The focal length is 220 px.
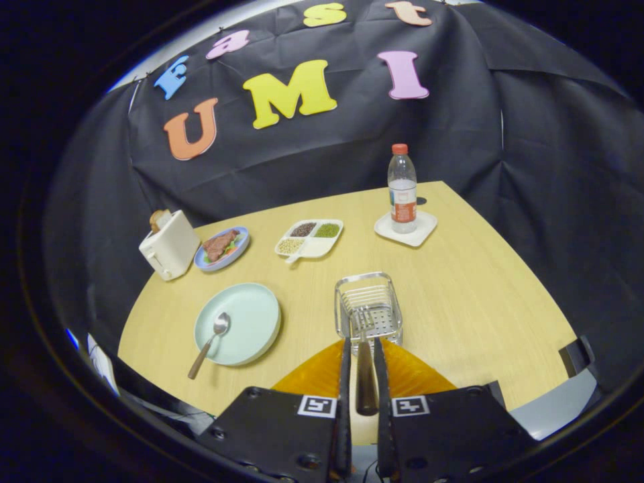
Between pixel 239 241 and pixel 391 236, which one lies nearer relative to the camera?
pixel 391 236

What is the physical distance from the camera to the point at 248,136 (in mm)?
795

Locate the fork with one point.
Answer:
(364, 365)

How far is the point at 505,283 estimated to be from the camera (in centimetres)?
28.0

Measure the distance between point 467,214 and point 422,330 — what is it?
41.3cm

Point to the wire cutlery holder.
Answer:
(369, 309)

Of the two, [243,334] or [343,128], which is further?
[343,128]

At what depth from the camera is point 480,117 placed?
0.588 m

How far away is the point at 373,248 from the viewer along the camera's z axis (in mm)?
488

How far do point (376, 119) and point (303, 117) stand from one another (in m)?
0.301

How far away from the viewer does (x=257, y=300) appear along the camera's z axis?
424mm

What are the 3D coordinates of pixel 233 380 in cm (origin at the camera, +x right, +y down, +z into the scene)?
(-17.9, 27.1, 27.6)

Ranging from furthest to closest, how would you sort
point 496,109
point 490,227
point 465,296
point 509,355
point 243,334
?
1. point 496,109
2. point 490,227
3. point 243,334
4. point 465,296
5. point 509,355

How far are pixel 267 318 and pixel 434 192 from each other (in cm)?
65.8

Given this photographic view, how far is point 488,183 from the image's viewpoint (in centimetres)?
76.2

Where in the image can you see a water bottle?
(401, 188)

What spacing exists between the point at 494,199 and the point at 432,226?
676 mm

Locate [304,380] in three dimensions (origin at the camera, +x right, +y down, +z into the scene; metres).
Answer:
(-0.014, 0.077, 0.086)

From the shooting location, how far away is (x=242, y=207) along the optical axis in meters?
0.981

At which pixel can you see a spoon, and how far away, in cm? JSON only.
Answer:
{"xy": [208, 343], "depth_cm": 32.1}

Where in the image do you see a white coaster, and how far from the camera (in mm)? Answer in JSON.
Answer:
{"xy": [405, 229], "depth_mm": 482}

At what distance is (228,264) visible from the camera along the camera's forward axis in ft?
1.884

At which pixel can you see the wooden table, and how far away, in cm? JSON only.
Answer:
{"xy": [470, 296], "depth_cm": 29.5}
